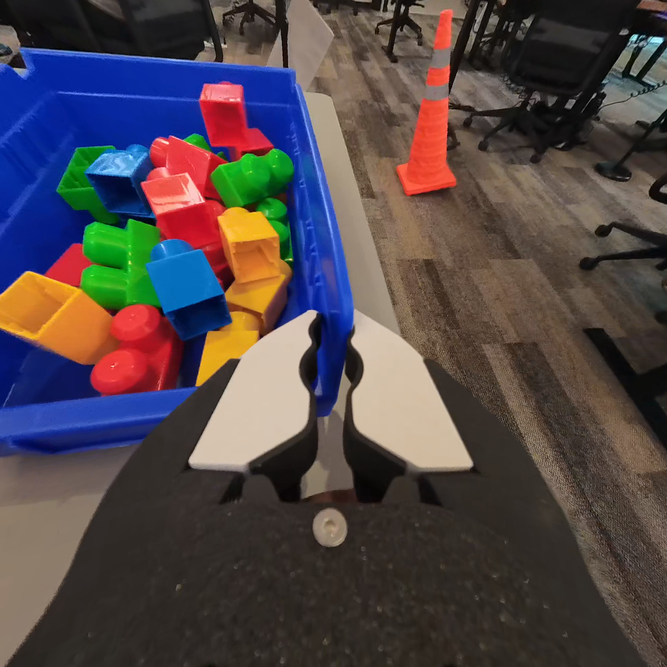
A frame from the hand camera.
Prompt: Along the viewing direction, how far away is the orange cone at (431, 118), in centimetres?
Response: About 143.3 cm from the camera.

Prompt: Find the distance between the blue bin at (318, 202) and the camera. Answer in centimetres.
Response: Somewhere near 15.4 cm.

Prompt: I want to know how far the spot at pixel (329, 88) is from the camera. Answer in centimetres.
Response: It's about 253.5 cm away.

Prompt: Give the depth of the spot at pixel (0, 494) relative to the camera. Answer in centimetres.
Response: Estimated at 14.7 cm.

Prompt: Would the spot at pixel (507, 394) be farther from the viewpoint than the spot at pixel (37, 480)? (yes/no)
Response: Yes.

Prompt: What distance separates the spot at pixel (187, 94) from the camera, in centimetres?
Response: The depth is 25.3 cm.

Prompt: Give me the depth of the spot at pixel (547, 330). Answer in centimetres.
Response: I'd estimate 120.8 cm.

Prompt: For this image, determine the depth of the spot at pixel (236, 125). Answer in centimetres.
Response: Close to 22.7 cm.

